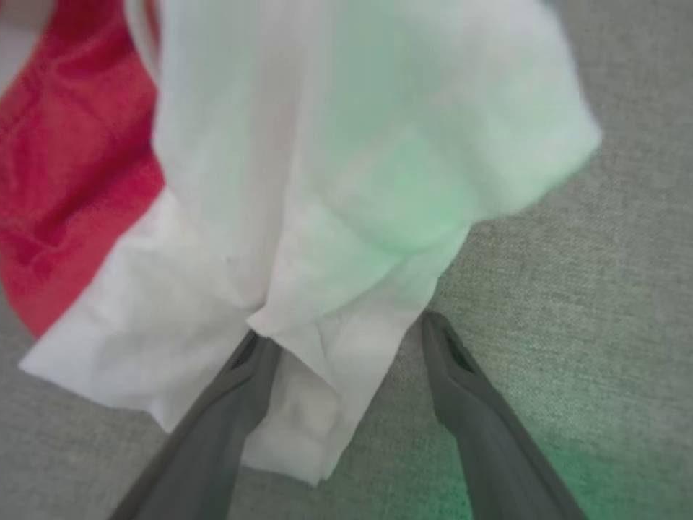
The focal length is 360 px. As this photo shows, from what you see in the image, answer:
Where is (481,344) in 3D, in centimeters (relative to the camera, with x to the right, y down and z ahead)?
(3.4, 2.1, 8.9)

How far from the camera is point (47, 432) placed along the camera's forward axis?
9.3cm

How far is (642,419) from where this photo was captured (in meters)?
0.084

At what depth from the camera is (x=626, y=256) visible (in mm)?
93

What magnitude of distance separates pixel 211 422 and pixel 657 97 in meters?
0.150

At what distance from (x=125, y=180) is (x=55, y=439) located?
7.5 cm

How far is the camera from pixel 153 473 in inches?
2.35

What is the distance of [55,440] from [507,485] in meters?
0.111

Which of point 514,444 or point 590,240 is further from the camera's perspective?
point 590,240

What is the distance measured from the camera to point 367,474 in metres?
0.085

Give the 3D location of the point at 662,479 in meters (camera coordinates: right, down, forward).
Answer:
(0.075, 0.052, 0.081)

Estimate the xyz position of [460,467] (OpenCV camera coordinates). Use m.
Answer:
(0.027, 0.050, 0.084)

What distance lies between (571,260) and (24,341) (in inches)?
6.00

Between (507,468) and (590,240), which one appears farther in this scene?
(590,240)

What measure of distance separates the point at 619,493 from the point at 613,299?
46 mm

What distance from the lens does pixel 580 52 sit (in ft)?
0.358

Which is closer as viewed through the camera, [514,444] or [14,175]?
[514,444]

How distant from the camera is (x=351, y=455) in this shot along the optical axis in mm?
86

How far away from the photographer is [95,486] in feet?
0.294

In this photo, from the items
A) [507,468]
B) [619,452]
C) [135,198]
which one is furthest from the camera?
[135,198]

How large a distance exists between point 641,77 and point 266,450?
0.153m

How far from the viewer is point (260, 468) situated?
0.087 metres

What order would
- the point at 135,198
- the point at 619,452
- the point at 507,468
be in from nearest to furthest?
the point at 507,468 < the point at 619,452 < the point at 135,198
